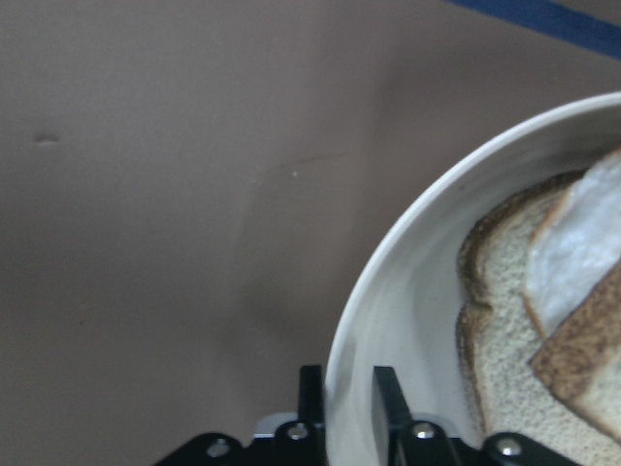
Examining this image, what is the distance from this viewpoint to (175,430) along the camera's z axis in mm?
169

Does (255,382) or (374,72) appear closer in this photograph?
(374,72)

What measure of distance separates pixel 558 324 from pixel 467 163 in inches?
2.23

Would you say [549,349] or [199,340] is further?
[199,340]

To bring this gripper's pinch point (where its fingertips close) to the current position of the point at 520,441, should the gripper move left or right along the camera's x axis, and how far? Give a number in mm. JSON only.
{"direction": "right", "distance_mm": 37}

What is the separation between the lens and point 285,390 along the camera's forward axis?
172mm

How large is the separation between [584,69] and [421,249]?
8.5cm

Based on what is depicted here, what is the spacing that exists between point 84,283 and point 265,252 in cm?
6.0

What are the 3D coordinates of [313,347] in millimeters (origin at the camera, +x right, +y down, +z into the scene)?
(0, 43, 169)

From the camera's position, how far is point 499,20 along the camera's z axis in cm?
14.7

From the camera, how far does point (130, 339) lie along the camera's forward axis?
156 millimetres

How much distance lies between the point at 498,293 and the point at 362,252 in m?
0.048

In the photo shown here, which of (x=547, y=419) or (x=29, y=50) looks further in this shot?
(x=547, y=419)

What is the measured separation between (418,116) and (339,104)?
0.091 feet

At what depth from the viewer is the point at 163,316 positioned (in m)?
0.156

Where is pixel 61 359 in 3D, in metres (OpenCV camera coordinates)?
(-0.087, 0.044, 0.154)

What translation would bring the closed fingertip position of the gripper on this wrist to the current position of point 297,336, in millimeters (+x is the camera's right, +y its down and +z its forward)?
(-18, -20, 6)

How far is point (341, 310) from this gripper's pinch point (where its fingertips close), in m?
0.030

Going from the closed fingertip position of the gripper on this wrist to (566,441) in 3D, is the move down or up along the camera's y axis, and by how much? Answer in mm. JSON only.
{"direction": "down", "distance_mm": 19}

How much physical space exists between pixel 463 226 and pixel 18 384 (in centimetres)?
16.2

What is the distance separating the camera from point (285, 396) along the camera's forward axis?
0.173 meters

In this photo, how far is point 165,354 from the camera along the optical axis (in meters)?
0.160

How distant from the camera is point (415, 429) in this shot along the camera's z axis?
114mm

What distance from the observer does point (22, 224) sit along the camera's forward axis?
139 millimetres

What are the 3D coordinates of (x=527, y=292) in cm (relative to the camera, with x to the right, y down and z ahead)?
(7.0, 2.0, 14.8)
